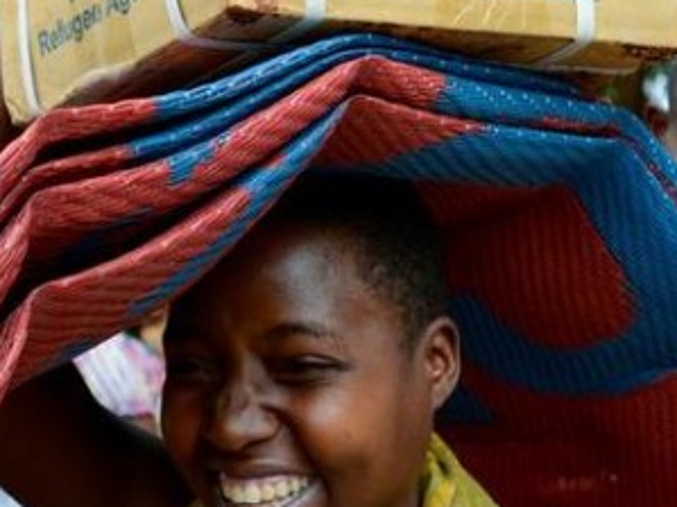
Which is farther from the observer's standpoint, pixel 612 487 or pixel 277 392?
pixel 612 487

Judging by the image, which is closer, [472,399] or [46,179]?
[46,179]

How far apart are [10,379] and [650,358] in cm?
82

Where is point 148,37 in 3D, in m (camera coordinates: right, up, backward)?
(-0.16, 0.18, -1.58)

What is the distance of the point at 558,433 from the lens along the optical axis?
2.21 metres

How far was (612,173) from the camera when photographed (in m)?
1.78

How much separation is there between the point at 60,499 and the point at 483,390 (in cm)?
51

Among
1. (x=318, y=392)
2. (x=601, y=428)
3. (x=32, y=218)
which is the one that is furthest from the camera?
(x=601, y=428)

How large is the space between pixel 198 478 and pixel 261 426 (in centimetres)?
12

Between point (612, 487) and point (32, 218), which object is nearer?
point (32, 218)

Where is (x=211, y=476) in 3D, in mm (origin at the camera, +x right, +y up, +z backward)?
(-123, -217, -1818)

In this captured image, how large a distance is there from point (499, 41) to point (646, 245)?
33cm

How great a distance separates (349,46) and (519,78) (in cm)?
20

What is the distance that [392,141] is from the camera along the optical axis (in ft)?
5.33

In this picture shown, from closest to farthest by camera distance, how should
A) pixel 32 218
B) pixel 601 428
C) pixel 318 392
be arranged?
pixel 32 218 → pixel 318 392 → pixel 601 428

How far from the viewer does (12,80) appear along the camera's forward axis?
6.20 feet

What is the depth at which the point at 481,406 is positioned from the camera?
2.23 metres

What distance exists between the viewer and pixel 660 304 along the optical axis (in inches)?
76.1

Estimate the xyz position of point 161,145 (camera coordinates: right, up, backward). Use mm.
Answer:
(-143, 87, -1508)

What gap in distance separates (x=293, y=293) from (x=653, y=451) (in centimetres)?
57

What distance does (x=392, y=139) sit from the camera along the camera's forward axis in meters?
1.62

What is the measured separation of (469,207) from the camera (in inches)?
75.3

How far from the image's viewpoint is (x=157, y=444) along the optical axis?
2.15m
